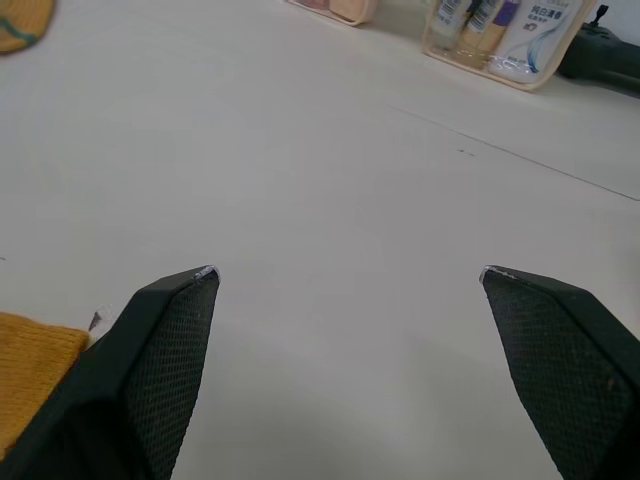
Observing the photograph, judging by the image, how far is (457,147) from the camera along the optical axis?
25.1cm

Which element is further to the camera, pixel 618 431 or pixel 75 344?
pixel 75 344

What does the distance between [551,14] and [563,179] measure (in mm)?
149

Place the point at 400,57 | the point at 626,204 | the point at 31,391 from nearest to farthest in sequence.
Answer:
the point at 31,391, the point at 626,204, the point at 400,57

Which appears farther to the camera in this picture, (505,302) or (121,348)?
(505,302)

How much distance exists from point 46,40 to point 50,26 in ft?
0.07

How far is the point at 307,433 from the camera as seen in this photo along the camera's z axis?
0.325 ft

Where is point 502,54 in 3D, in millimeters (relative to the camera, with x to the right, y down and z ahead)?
(156, -158, 329)

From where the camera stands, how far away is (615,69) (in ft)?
1.16

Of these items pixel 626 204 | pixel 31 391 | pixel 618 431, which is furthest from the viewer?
pixel 626 204

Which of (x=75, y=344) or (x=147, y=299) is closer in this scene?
(x=147, y=299)

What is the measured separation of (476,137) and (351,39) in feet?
0.52

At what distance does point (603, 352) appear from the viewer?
61 millimetres

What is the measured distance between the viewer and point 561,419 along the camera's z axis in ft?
0.23

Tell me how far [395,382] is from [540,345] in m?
0.05

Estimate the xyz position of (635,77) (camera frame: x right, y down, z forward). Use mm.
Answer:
(292, -150, 355)

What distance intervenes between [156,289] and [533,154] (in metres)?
0.27

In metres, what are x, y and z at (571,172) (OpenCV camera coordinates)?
(0.166, -0.044, 0.254)

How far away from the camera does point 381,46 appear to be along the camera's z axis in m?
0.35

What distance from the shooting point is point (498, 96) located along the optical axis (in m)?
0.32

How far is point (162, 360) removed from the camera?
2.63 inches

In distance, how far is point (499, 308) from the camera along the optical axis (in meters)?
0.09
